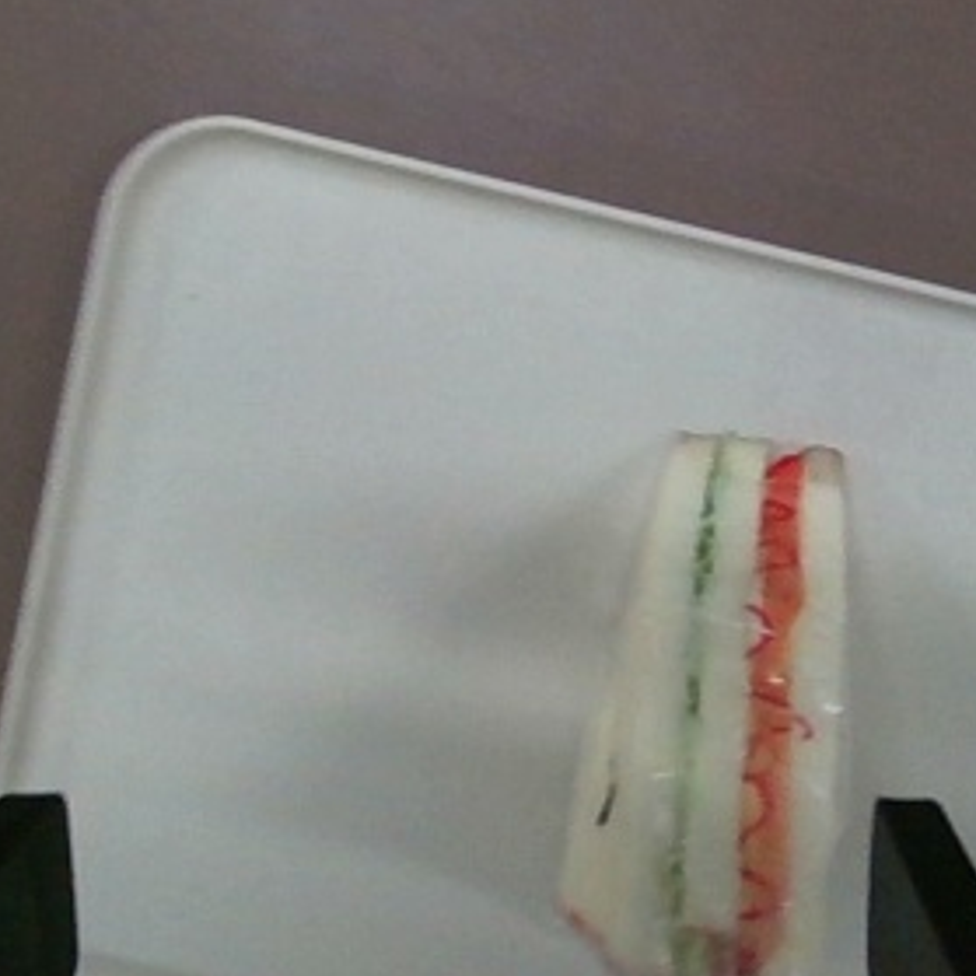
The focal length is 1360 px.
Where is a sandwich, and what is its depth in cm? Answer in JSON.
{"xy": [718, 750], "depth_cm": 33.2}
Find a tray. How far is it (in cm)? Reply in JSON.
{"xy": [334, 575], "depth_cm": 38.2}
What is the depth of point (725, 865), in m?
0.329
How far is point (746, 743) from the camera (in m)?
0.332
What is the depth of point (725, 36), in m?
0.369
